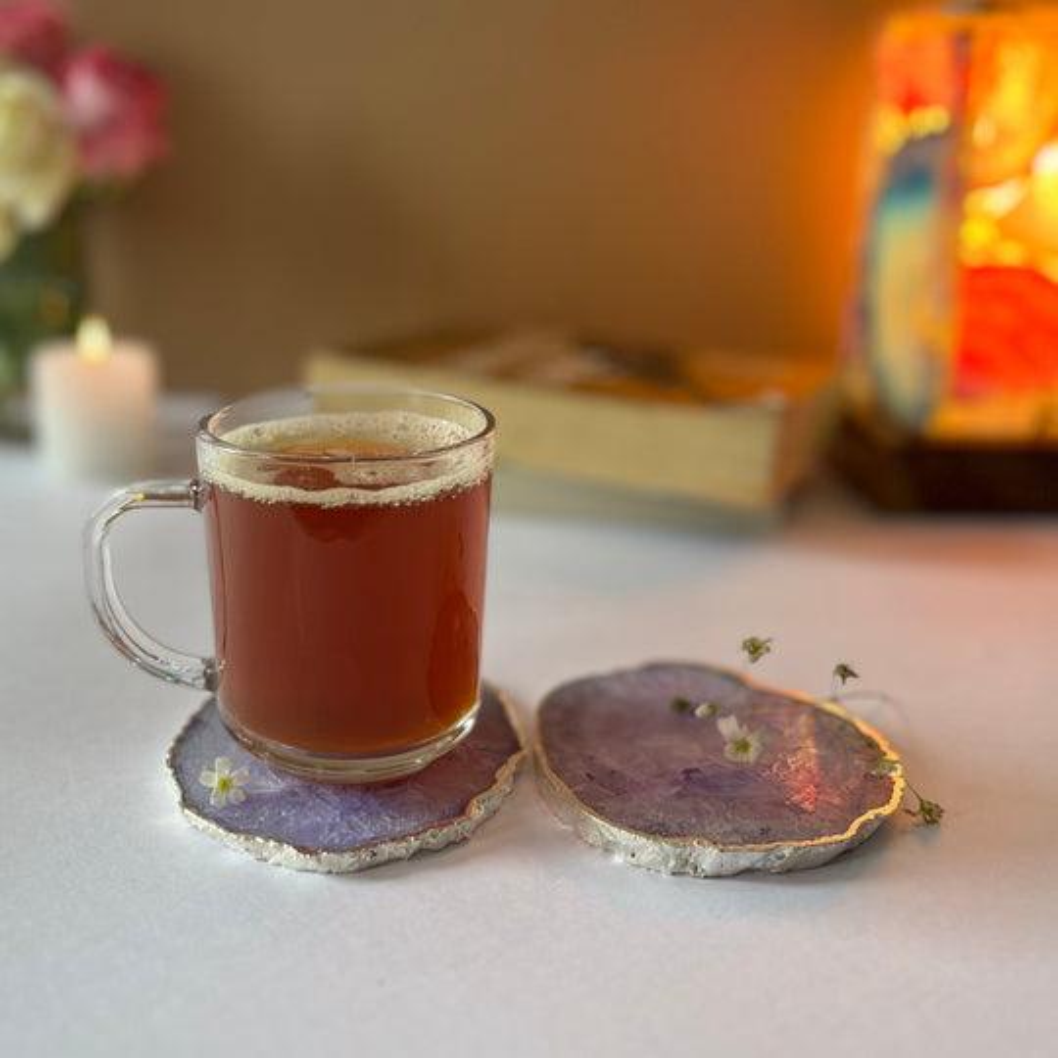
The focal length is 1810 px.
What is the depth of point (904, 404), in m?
0.722
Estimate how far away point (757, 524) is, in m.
0.704
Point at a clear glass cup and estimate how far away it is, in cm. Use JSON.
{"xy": [330, 575], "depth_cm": 46.5}
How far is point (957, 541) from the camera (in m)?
0.704
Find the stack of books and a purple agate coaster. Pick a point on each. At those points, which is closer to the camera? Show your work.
Stack of books: pixel (622, 410), depth ≈ 68.5 cm
Purple agate coaster: pixel (694, 776), depth ≈ 48.9 cm
Compare the depths: 48.9 < 68.5
Answer: purple agate coaster
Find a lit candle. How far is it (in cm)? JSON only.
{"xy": [95, 404], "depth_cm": 73.9}
